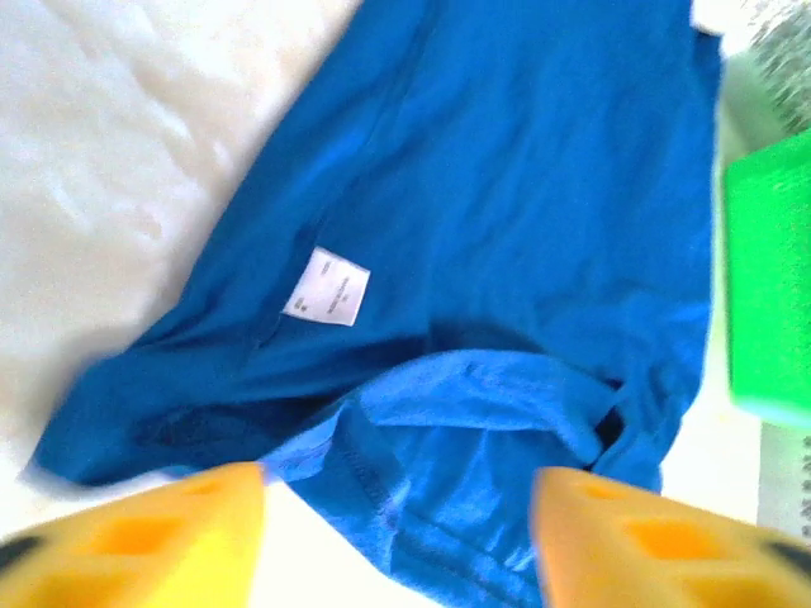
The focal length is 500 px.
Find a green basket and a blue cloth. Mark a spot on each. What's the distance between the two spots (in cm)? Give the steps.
Green basket: pixel (767, 186), depth ≈ 55.1 cm
Blue cloth: pixel (504, 157), depth ≈ 28.6 cm
Difference in the image plane ≈ 35.5 cm
Depth difference = 55.1 - 28.6 = 26.5 cm
Distance = √(difference in the image plane² + depth difference²) = √(35.5² + 26.5²) = 44.3 cm
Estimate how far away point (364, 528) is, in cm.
20.4
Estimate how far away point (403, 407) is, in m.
0.23
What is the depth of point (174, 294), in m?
0.17
